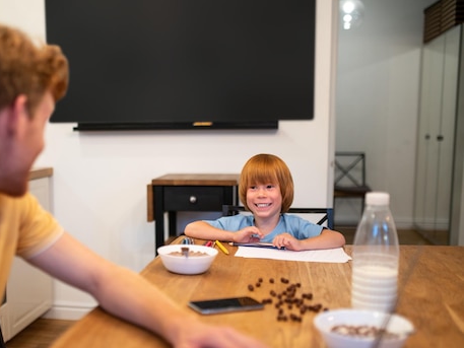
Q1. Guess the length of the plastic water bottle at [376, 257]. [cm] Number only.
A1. 22.0

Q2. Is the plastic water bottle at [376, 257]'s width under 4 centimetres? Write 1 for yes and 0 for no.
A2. 0

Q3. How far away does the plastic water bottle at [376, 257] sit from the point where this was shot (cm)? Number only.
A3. 178.9

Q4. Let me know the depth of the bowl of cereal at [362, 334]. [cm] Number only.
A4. 149.5

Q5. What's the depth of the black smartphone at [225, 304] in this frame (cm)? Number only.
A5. 173.6

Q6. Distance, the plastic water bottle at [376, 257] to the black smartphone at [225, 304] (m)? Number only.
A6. 0.309

